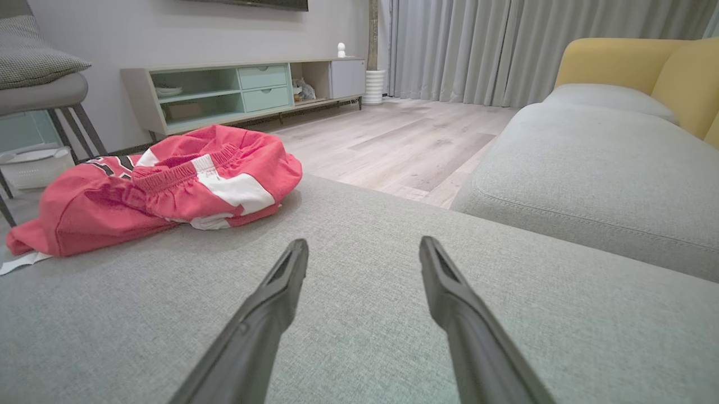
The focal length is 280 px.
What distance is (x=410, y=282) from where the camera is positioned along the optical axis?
0.724ft

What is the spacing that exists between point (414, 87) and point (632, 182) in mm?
3569

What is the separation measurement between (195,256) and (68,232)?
4.94 inches

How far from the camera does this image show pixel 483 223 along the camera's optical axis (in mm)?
326

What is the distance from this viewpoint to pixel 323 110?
2.958 metres

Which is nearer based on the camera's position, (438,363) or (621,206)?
(438,363)

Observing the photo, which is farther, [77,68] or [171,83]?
[171,83]

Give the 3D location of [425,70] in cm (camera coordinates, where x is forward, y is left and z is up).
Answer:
(340.5, -81.2, 190.6)

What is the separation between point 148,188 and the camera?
271mm

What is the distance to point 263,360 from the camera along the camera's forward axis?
68mm

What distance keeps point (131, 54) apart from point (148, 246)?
6.794 ft

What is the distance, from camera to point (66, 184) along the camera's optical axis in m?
0.272

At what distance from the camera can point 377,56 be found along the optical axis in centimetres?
306.2

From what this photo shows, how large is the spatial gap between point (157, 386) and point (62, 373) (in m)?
0.075

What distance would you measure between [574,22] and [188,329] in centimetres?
366.1

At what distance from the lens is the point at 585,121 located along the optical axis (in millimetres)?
777

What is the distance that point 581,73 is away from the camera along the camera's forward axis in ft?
6.676

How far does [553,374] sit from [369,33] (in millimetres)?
3499

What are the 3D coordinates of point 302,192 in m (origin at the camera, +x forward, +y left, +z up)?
(0.395, 0.082, 0.046)

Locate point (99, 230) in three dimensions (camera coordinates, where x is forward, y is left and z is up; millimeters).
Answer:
(257, 249, -6)

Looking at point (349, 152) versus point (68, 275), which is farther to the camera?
point (349, 152)

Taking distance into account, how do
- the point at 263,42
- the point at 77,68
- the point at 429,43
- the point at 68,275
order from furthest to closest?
the point at 429,43
the point at 263,42
the point at 77,68
the point at 68,275

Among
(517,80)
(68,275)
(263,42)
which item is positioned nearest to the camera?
(68,275)
